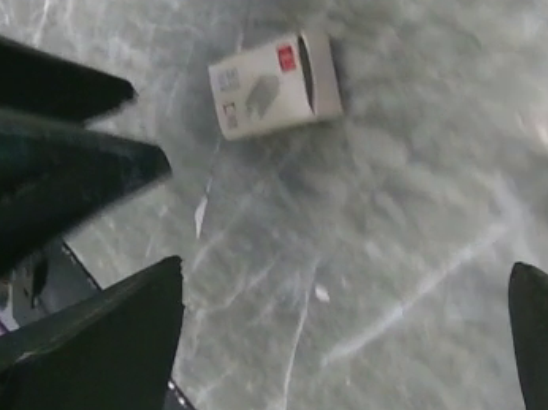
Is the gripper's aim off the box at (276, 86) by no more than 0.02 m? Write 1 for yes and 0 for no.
0

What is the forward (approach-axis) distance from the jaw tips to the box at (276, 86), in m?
0.100 m.

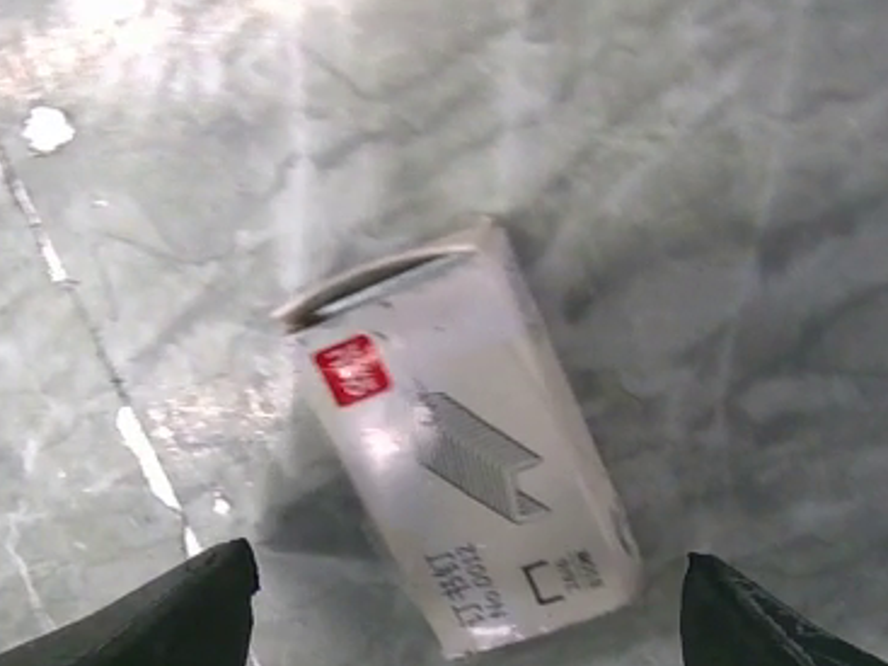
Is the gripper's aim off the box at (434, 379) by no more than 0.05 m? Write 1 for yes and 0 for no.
1

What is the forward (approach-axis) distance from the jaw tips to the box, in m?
0.005 m.

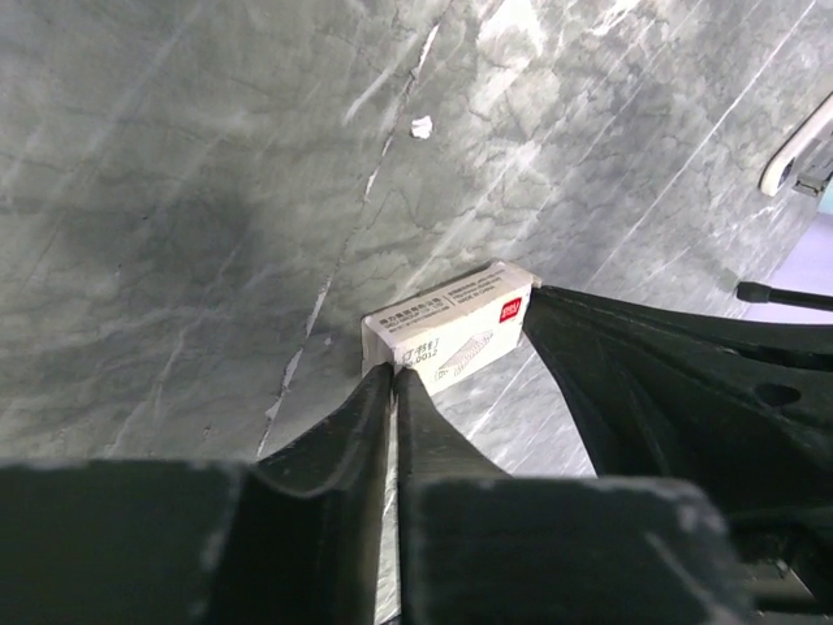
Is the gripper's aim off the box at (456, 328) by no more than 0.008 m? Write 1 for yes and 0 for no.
0

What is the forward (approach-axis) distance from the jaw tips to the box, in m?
0.011 m.

